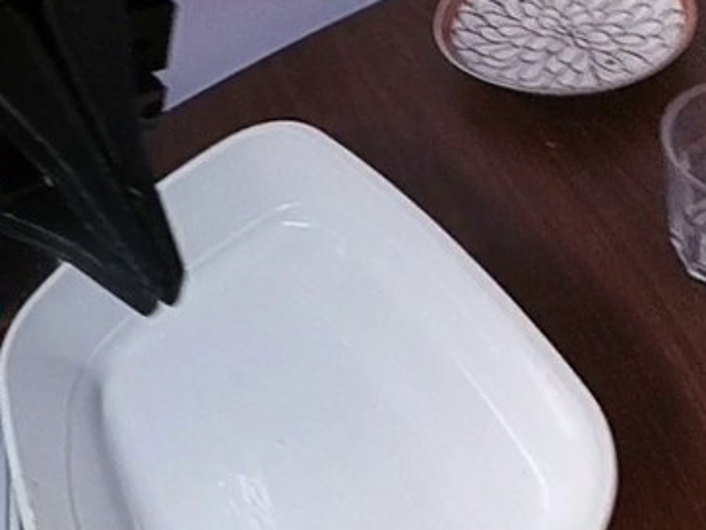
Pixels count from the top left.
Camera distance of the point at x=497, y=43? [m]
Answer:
About 0.514 metres.
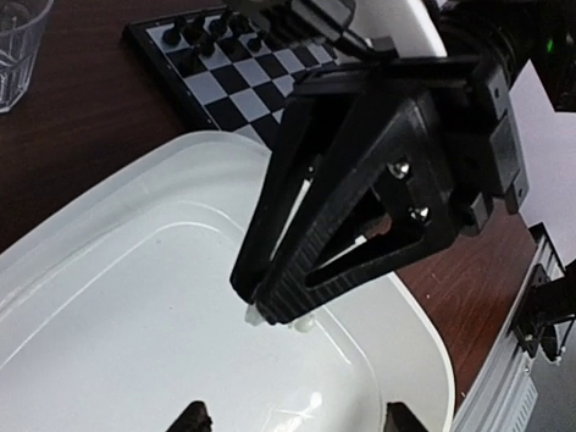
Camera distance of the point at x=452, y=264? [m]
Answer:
About 0.475 metres.
